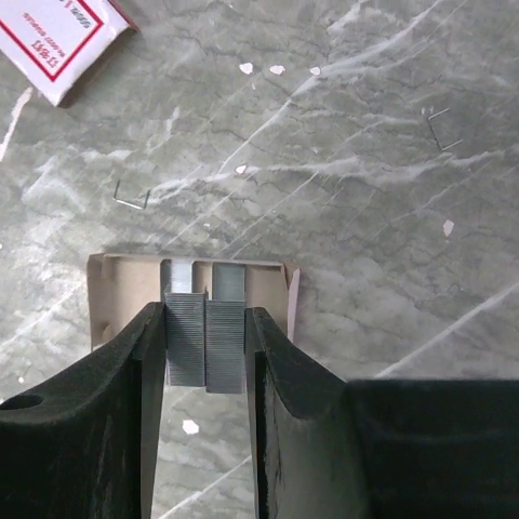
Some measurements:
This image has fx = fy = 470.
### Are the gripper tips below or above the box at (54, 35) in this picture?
below

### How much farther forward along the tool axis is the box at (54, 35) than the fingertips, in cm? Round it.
8

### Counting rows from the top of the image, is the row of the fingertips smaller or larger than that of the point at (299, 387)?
smaller

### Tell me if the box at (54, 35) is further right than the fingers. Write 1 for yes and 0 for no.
0

